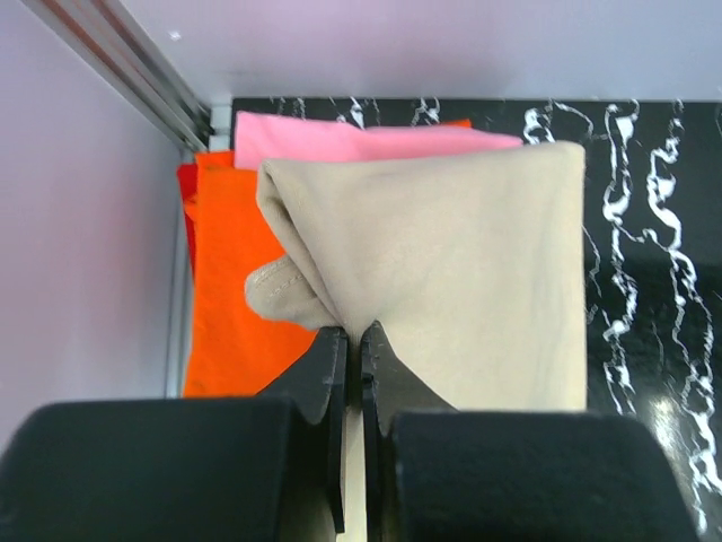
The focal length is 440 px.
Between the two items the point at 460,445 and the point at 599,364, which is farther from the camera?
the point at 599,364

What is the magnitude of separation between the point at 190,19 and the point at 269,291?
0.27m

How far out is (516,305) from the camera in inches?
7.25

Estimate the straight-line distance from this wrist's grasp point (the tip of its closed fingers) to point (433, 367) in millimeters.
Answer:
36

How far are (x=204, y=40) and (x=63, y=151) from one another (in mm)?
128

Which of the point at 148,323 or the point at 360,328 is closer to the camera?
the point at 360,328

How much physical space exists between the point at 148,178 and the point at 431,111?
24.5 cm

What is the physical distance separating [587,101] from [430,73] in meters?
0.15

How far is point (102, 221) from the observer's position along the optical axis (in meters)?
0.29

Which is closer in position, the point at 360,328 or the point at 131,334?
the point at 360,328

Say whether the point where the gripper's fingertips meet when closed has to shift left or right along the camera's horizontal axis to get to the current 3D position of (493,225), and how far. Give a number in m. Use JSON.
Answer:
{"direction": "right", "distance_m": 0.053}

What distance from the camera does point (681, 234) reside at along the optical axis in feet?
1.21

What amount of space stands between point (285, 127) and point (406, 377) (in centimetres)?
28.6

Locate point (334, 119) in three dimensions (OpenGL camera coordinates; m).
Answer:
(-0.025, 0.137, -0.386)

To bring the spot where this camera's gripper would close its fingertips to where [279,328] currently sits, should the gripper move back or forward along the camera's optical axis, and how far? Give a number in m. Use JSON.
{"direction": "forward", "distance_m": 0.127}

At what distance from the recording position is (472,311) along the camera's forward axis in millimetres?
171

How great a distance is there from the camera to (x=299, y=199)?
0.12m

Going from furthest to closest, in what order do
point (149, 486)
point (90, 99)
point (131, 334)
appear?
point (131, 334) → point (90, 99) → point (149, 486)

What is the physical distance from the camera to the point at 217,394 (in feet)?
0.89

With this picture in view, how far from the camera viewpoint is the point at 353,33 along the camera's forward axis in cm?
30.7

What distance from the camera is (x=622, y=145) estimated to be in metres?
0.38

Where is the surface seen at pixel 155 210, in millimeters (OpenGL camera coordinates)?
(-172, 54, -364)

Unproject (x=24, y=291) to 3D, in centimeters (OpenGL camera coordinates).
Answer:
(-17.9, -0.9, -23.0)

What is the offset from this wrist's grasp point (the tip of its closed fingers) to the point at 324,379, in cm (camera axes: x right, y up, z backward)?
(-0.6, -0.3, 5.8)

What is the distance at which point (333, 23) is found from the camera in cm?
29.7

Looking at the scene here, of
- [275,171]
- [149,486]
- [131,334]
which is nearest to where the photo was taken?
[149,486]

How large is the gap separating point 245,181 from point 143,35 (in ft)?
0.41
